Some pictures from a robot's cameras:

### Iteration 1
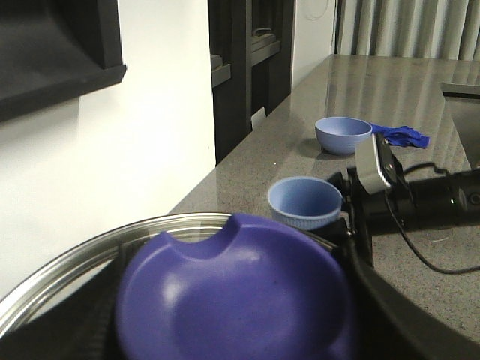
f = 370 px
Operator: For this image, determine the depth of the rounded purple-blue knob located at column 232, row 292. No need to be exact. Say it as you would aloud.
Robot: four inches

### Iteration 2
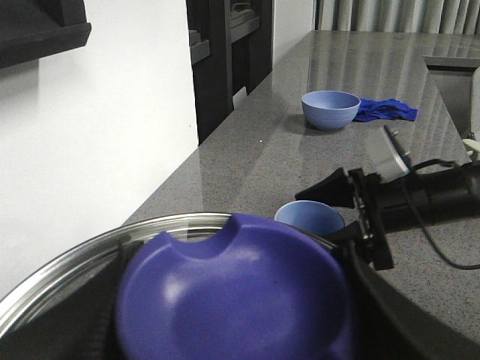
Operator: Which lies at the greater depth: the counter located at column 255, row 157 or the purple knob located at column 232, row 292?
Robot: the counter
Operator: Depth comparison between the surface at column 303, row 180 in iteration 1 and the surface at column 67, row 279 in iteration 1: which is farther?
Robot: the surface at column 303, row 180 in iteration 1
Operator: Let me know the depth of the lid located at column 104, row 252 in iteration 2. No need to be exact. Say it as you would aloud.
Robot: seven inches
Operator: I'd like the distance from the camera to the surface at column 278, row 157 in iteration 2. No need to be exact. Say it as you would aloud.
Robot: thirty-two inches
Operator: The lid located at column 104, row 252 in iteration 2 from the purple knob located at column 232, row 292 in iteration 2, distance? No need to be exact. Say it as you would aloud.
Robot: five inches
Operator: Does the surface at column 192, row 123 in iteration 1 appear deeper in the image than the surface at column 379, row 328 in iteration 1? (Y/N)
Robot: Y
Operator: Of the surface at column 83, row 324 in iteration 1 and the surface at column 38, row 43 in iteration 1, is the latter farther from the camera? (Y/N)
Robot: Y
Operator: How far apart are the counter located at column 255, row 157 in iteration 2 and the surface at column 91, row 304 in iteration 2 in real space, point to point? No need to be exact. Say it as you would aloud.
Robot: twenty-nine inches
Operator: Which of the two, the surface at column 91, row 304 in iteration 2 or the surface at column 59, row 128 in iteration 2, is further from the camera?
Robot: the surface at column 59, row 128 in iteration 2
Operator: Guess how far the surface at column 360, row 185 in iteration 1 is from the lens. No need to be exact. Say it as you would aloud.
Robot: seventeen inches
